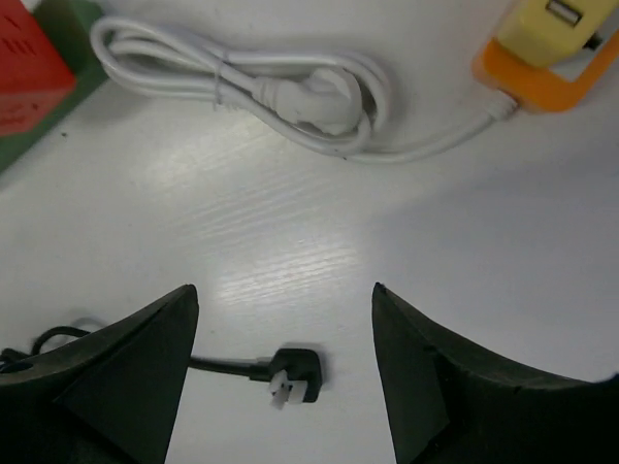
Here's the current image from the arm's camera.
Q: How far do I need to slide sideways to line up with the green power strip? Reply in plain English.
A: Measured left/right from the fingertips, the green power strip sits 13 centimeters to the left.
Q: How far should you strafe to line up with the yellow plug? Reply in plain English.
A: The left-right offset of the yellow plug with respect to the end effector is 11 centimeters to the right.
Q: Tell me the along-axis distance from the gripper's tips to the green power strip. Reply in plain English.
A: Depth-wise, along the approach, the green power strip lies in front of the fingers by 17 centimeters.
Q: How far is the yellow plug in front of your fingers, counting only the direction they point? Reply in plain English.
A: Counting only the direction the gripper points, the yellow plug is ahead of the jaw tips by 10 centimeters.
